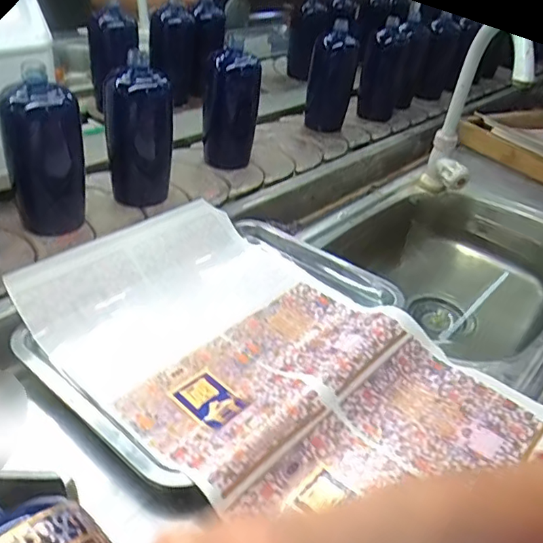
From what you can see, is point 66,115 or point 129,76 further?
point 129,76

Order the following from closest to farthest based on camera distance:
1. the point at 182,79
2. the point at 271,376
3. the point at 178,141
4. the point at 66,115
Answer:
the point at 271,376, the point at 66,115, the point at 178,141, the point at 182,79

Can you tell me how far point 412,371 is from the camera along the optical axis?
1.712 ft

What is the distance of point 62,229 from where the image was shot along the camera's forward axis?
66.7 centimetres

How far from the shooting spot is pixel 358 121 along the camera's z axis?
44.67 inches

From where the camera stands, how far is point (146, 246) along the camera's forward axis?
0.63 meters

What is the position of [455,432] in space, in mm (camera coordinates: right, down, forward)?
(159, 139, 468)

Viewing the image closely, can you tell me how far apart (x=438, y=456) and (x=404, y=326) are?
147mm

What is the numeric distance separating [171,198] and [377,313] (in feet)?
1.17

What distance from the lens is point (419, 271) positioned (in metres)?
0.97

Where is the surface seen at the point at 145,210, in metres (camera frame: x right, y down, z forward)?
(-0.170, -0.083, 0.730)

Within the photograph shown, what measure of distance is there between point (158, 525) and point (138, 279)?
0.913 ft

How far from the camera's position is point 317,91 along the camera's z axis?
1.03 metres

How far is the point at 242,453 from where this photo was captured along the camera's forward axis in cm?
41.2

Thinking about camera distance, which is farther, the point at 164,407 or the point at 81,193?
the point at 81,193

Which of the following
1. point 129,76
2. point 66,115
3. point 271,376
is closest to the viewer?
point 271,376

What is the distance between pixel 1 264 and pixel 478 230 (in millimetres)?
748

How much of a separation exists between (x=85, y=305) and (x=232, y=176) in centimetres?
36.2

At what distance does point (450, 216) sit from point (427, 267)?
0.326 feet

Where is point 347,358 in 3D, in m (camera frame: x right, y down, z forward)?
(0.071, 0.081, 0.505)

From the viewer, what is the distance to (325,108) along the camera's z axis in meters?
1.04

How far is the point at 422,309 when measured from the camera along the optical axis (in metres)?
0.76

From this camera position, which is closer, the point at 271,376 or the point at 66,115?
the point at 271,376
